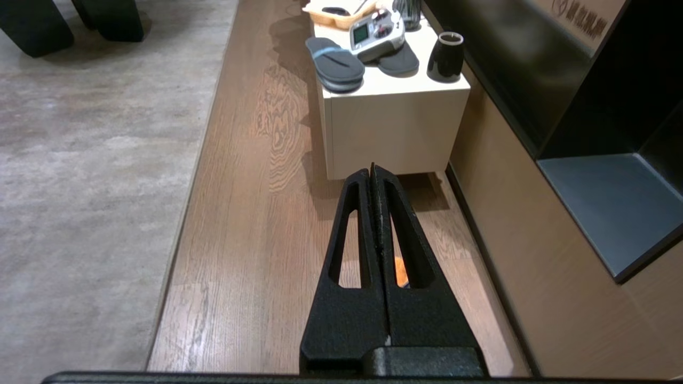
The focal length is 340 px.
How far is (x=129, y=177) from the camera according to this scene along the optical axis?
1222 mm

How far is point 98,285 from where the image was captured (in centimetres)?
93.8

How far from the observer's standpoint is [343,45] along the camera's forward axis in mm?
1028

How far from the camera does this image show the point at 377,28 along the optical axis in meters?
0.966

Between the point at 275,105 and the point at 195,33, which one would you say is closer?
the point at 275,105

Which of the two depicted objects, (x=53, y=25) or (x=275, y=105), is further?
(x=53, y=25)

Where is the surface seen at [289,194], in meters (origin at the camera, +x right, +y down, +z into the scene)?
(-0.173, 0.022, 1.176)

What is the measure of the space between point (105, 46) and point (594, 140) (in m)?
2.271

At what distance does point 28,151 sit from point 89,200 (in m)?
0.425

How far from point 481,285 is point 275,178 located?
751 mm

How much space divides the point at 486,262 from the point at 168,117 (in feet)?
4.432

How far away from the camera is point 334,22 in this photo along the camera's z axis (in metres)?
1.099

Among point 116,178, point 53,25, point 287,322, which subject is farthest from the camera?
point 53,25

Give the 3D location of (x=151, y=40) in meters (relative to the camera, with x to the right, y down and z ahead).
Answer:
(-1.064, -0.833, 1.938)

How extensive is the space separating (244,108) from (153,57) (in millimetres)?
721

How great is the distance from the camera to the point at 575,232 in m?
0.637

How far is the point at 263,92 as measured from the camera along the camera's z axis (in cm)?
159.4

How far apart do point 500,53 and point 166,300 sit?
1.084m

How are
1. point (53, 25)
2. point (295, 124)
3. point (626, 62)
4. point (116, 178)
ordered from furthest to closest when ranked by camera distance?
point (53, 25) > point (295, 124) > point (116, 178) > point (626, 62)

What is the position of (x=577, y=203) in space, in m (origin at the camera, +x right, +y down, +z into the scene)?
(0.446, 0.030, 0.635)

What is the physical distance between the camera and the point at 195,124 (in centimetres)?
143.2

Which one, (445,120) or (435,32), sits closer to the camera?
(445,120)

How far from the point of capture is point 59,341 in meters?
0.835
